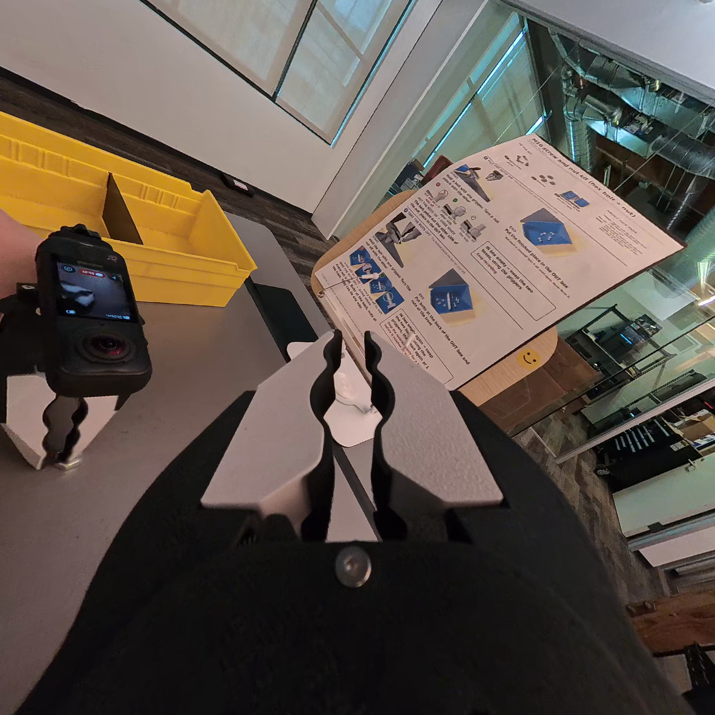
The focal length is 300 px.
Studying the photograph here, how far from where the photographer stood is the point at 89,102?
1.998 m

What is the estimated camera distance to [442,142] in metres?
3.853

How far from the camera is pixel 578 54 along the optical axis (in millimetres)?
2756

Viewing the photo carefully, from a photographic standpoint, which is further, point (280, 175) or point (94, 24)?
point (280, 175)

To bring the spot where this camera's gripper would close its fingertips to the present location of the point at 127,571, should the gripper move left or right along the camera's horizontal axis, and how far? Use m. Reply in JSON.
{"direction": "left", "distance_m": 0.039}

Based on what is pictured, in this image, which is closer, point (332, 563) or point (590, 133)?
point (332, 563)

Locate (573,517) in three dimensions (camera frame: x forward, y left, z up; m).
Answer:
(0.061, -0.044, -0.033)

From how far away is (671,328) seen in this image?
4.858 metres

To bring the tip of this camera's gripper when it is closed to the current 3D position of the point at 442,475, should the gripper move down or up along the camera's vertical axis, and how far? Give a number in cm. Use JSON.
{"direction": "down", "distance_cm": 4.0}

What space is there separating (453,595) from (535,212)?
1.602ft

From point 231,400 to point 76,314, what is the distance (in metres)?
0.264

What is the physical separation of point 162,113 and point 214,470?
3169mm

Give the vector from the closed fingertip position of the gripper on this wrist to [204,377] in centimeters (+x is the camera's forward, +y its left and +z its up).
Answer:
(26.0, 20.9, -4.0)

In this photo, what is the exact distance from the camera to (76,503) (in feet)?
0.843

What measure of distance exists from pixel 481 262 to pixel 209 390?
0.407 meters

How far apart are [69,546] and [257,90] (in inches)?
126.85

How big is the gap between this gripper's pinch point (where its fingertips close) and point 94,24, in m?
2.968

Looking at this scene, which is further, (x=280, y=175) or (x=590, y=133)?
(x=590, y=133)

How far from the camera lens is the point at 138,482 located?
0.961 ft

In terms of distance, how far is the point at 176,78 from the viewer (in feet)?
6.968

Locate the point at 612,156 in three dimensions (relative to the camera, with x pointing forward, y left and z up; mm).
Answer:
(4353, -3704, 2921)

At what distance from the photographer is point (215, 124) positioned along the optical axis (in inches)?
96.42

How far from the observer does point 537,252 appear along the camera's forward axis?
0.388 m

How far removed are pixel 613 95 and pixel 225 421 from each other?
4643mm

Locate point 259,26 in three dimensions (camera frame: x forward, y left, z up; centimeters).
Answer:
(217.6, 70.9, 240.2)

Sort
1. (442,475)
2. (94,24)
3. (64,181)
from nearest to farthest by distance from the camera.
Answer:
(442,475) < (64,181) < (94,24)

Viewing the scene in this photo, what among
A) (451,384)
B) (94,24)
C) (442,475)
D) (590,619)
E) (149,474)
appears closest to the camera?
(590,619)
